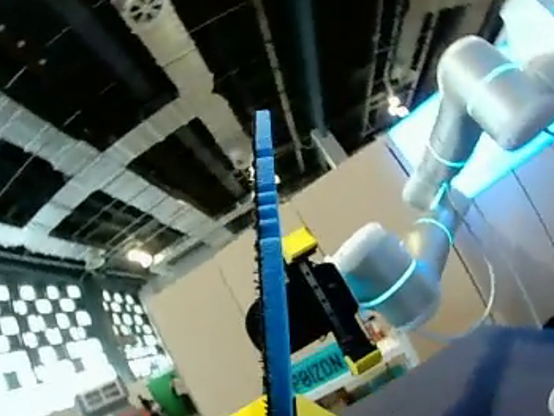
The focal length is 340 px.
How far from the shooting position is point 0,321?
17.166 feet

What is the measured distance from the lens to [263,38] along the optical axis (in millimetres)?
4955

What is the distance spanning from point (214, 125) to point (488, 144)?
188.33 inches

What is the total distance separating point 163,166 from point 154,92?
1.93m

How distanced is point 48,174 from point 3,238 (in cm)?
183.3

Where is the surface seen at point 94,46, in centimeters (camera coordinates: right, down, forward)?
(-236.0, -223.5, 357.1)

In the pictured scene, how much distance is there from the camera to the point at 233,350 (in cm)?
245.4

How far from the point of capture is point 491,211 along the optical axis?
2079 millimetres

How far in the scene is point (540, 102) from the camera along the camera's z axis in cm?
35.7

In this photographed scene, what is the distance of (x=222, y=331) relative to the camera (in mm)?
2516

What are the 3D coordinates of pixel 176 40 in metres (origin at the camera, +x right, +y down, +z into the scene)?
(-1.332, -2.311, 3.981)

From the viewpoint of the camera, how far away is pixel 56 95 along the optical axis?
12.840ft

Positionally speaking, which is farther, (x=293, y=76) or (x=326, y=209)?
(x=293, y=76)

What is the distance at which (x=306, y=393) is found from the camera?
162.1 cm

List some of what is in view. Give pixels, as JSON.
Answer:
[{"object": "insole", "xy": [271, 339]}]

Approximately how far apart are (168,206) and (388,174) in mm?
5633

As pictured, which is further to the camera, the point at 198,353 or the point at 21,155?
the point at 21,155

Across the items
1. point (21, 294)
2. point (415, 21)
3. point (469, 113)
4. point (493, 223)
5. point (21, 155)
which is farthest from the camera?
point (21, 294)
